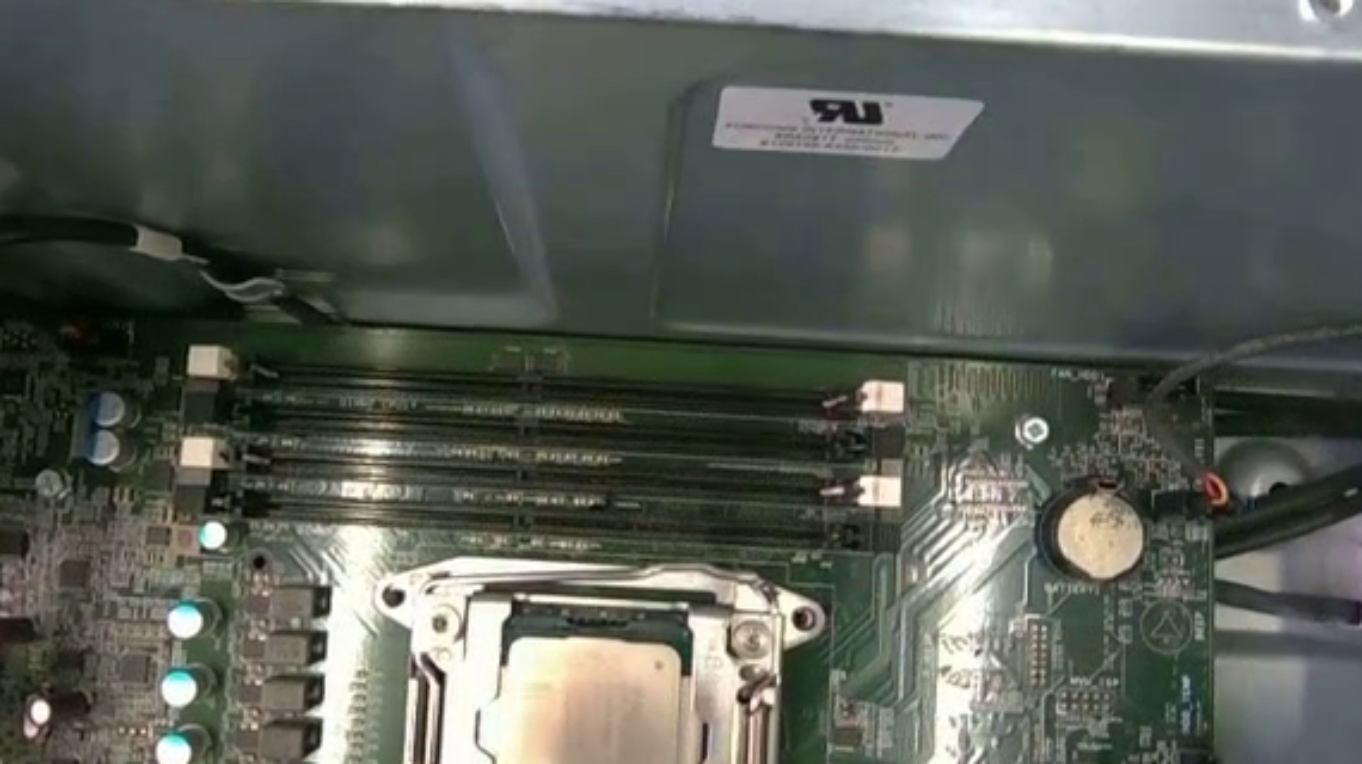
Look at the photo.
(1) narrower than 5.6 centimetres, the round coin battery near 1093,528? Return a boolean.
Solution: True
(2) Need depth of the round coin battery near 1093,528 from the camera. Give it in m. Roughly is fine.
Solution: 0.21 metres.
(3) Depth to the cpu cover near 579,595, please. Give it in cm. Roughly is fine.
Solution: 22 centimetres.
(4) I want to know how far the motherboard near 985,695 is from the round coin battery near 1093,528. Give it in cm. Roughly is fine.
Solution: 5 centimetres.
